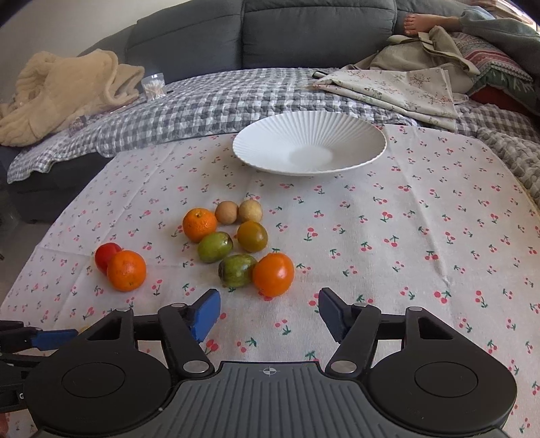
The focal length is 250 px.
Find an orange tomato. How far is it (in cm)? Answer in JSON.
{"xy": [272, 276], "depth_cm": 19.9}
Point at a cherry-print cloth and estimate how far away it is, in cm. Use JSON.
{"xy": [434, 225], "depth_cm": 23.9}
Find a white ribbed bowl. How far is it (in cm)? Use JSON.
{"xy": [299, 143], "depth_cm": 38.8}
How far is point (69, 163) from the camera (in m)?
0.588
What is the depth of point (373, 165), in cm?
33.7
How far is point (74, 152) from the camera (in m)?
0.572
